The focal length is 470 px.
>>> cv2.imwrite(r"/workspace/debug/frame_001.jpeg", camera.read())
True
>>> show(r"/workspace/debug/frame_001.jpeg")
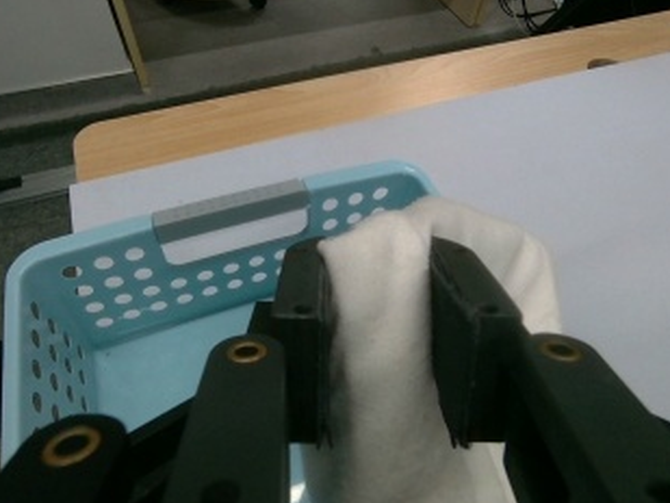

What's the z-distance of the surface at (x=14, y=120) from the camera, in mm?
Close to 1263 millimetres.
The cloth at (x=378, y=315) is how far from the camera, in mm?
Around 92 millimetres.
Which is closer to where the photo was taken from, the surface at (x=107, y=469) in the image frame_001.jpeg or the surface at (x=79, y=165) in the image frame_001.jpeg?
That's the surface at (x=107, y=469) in the image frame_001.jpeg.
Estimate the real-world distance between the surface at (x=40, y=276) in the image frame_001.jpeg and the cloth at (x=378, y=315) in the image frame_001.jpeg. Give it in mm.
It's about 195 millimetres.
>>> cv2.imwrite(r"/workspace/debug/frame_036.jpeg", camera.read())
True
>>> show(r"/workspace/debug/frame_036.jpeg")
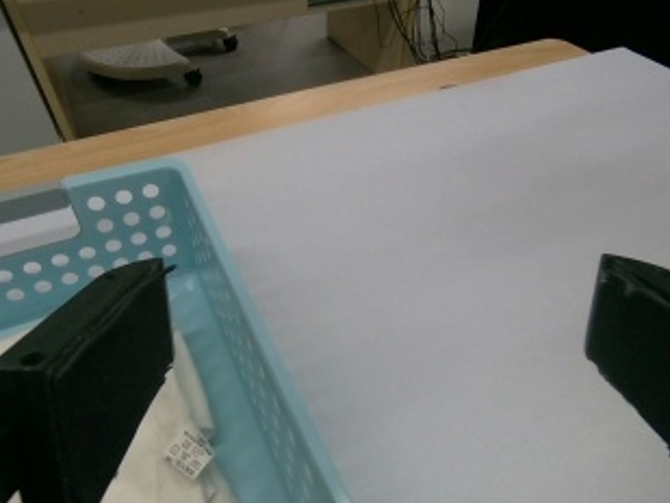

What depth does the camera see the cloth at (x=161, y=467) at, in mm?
Close to 206 millimetres.
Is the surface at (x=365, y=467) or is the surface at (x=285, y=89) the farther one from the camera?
The surface at (x=285, y=89) lies farther out.
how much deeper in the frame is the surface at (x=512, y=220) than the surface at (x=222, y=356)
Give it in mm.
It's 96 millimetres deeper.
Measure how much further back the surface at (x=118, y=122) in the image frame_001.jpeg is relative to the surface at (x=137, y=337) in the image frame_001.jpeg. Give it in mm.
144 millimetres more distance.
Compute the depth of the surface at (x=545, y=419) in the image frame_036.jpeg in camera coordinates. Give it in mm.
Close to 254 millimetres.
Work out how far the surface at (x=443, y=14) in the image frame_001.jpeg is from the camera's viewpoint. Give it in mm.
1710 millimetres.
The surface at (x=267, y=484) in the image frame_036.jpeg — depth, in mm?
223 millimetres, roughly.
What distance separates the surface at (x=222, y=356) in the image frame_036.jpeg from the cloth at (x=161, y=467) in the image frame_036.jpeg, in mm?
Around 75 millimetres, point to point.
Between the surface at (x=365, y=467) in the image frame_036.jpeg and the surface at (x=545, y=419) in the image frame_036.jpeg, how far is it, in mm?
Best guess: 102 millimetres.
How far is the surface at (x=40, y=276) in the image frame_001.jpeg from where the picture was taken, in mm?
219 millimetres or so.
